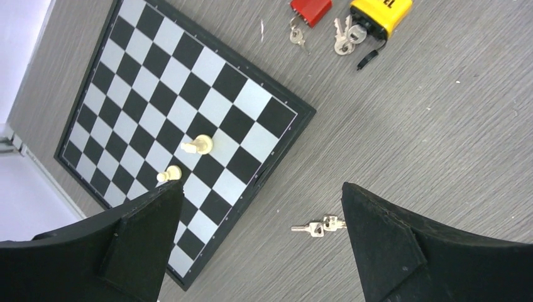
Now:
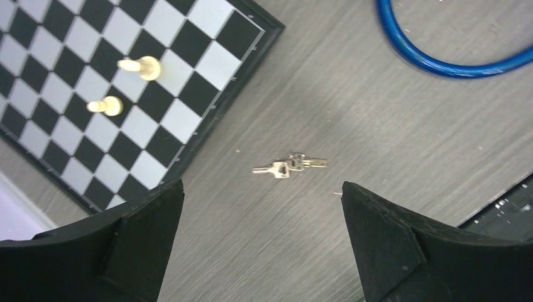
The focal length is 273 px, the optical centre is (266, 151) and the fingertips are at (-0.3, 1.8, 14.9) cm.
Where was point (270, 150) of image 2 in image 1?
[307, 211]
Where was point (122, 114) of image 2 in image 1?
[181, 179]
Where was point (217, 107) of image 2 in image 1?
[259, 176]
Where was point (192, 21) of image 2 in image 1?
[237, 106]
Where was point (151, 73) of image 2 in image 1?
[205, 149]
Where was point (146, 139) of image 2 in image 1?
[201, 200]
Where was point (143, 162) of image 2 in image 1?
[198, 219]
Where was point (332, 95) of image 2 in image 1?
[361, 165]
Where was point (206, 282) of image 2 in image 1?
out of view
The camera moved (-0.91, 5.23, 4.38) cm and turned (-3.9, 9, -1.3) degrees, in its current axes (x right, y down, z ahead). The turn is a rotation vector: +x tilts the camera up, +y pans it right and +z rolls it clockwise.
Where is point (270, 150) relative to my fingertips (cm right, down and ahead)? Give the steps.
In image 1: (307, 211)
Lens distortion: small
Corrected for the turn = (307, 211) rotated by (3.9, -9, 1.3) degrees = (262, 192)
Disparity in y = 192 - 150 = 42 px
Pixels from centre = 192 - 151 = 41 px
Depth = (focal length · move down - pixels from centre · move ahead) / disparity = (273 · 5.23 - 41 · 4.38) / 42 = (1427.79 - 179.58) / 42 = 1248.21 / 42 = 29.7 cm
Right of the camera = (x - centre x) · depth / focal length = (270 - 266) · 29.7 / 273 = 0.4 cm
Down from the camera = (y - centre y) · depth / focal length = (150 - 151) · 29.7 / 273 = -0.1 cm
From the fingertips = (right, down, depth) - fingertips = (0.4, -0.1, 29.7) - (-0.3, 1.8, 14.9) = (0.7, -1.9, 14.8) cm
If I closed now, would that point be between the fingertips? no
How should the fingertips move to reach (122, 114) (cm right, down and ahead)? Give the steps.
In image 1: (181, 179)
Lens distortion: small
Corrected for the turn = (181, 179) rotated by (3.9, -9, 1.3) degrees = (131, 159)
Disparity in y = 159 - 114 = 45 px
Pixels from centre = 159 - 151 = 8 px
Depth = (focal length · move down - pixels from centre · move ahead) / disparity = (273 · 5.23 - 8 · 4.38) / 45 = (1427.79 - 35.04) / 45 = 1392.75 / 45 = 30.9 cm
Right of the camera ≈ -16.5 cm
Down from the camera ≈ -4.3 cm
From the fingertips = (right, down, depth) - fingertips = (-16.5, -4.3, 30.9) - (-0.3, 1.8, 14.9) = (-16.2, -6.1, 16.0) cm
If I closed now, would that point be between the fingertips? no
